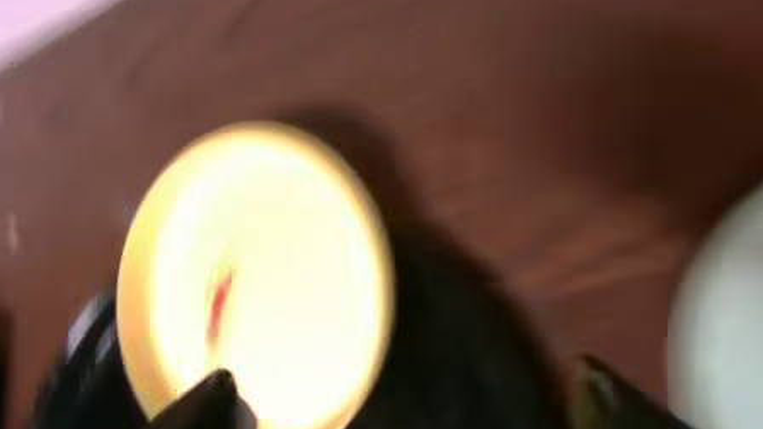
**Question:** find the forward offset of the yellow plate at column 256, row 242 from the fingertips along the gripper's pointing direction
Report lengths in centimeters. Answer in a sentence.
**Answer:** Counting only the direction the gripper points, the yellow plate at column 256, row 242 is ahead of the jaw tips by 21.5 centimeters.

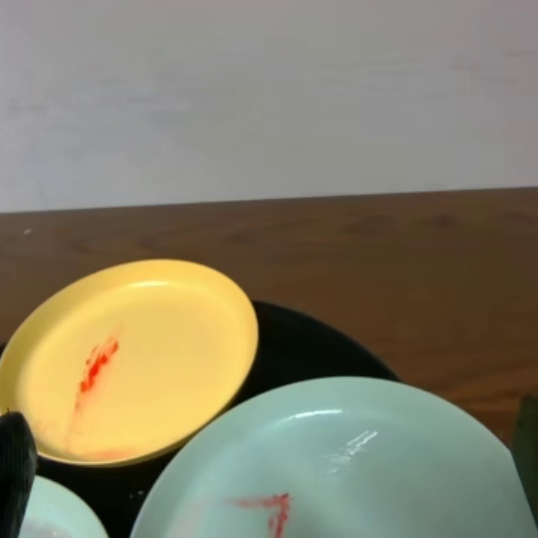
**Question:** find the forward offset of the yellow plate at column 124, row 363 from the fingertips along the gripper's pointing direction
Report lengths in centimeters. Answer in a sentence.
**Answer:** Counting only the direction the gripper points, the yellow plate at column 124, row 363 is ahead of the jaw tips by 22.0 centimeters.

